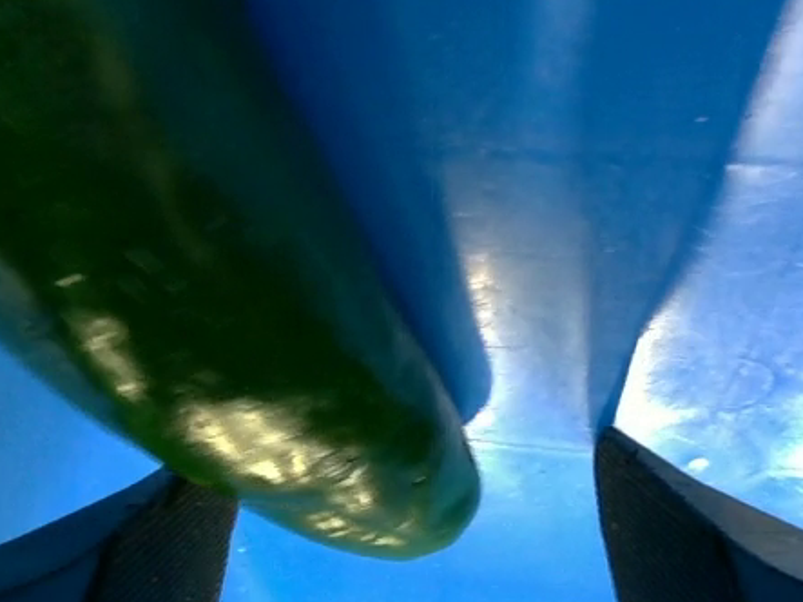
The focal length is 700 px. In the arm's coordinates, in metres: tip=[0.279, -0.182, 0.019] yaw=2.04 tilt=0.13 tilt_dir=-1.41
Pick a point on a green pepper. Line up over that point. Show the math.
Green pepper: pixel (69, 135)
Going straight down, the gripper lands at: (407, 436)
Offset right in the picture ≈ -0.030 m
Offset up in the picture ≈ 0.086 m
Picture right, in the arm's axes = (cos(yaw), sin(yaw)) = (cos(2.04), sin(2.04)) = (-0.452, 0.892)
Picture up, in the arm's axes = (-sin(yaw), cos(yaw)) = (-0.892, -0.452)
Move = offset right × picture right + offset up × picture up = -0.030 × (-0.452, 0.892) + 0.086 × (-0.892, -0.452) = (-0.063, -0.066) m
Target = tip + move = (0.279, -0.182) + (-0.063, -0.066) = (0.216, -0.248) m
Length of the move = √((-0.063)² + (-0.066)²) = 0.091 m
Already lined up (within 0.02 m)? 0.091 ≥ 0.02, so no
